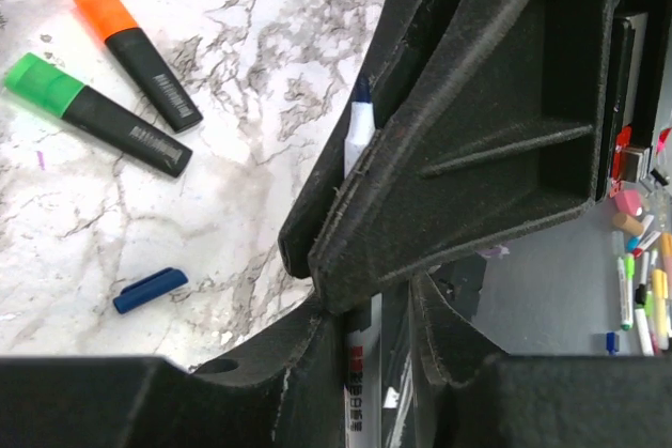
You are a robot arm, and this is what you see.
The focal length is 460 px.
How far laterally do the gripper fingers have to travel to be aligned with the dark blue pen cap? A rough figure will do. Left: 15cm.
Along the approach direction, how far is the dark blue pen cap past the fingertips? A rough figure will do. ~7cm.
